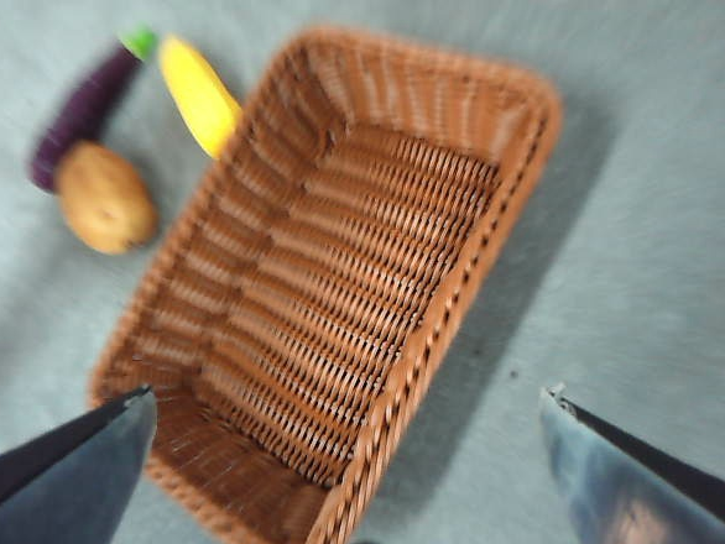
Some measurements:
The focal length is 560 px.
Question: Which side of the gripper, right or left, faces away from the potato in the camera image?
Answer: right

Question: Would panning the wrist camera slightly right bring the purple eggplant nearer the image centre?
Answer: no

Question: If one sentence says the purple eggplant is not left of centre and another says the purple eggplant is not right of centre, which sentence is correct, the second or the first?
Answer: the second

Question: To get the potato more centred, should the arm rotate the camera a bit left?
Answer: yes

